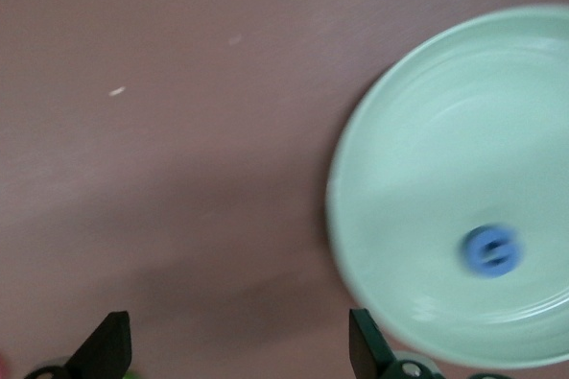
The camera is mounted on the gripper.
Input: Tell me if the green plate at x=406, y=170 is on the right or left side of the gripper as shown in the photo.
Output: Right
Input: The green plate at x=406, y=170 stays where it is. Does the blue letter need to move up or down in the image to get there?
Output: Up
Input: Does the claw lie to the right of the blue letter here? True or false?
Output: False
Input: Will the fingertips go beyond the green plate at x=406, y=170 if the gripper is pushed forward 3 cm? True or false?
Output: False
